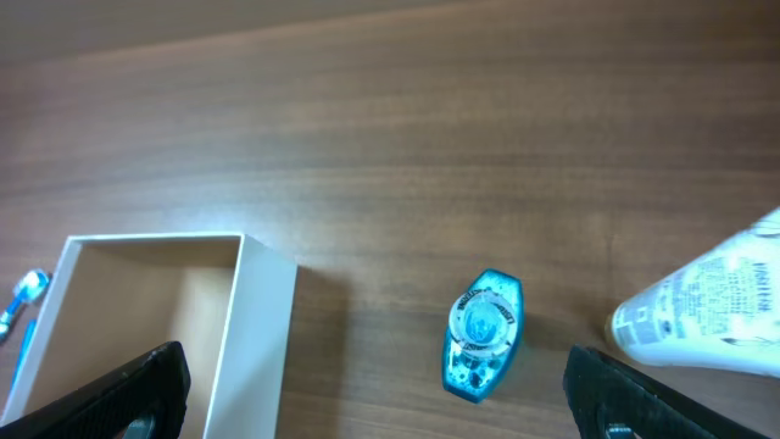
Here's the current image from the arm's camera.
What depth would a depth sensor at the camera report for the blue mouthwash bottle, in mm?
185mm
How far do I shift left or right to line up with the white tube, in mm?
right 155mm
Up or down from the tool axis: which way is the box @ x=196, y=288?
down
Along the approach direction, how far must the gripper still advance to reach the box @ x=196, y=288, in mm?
283mm
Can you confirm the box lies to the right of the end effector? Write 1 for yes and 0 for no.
0
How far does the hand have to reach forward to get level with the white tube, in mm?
85mm
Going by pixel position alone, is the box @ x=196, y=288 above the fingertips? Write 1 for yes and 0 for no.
1
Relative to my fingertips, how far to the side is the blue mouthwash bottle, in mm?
right 46mm
